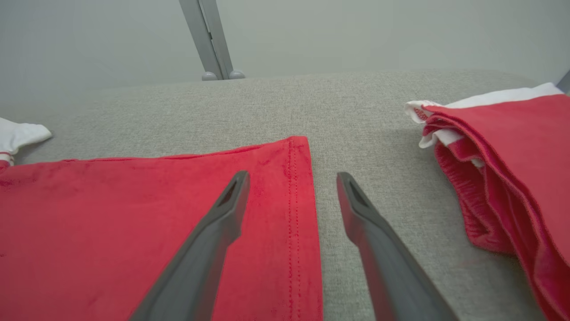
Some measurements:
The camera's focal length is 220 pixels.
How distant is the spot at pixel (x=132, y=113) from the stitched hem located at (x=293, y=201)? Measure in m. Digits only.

0.212

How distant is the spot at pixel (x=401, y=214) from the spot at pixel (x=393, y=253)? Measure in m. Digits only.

0.086

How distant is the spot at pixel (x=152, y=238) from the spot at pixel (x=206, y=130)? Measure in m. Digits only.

0.103

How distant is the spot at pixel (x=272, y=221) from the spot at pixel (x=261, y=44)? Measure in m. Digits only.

0.495

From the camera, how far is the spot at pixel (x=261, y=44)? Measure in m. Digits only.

0.520

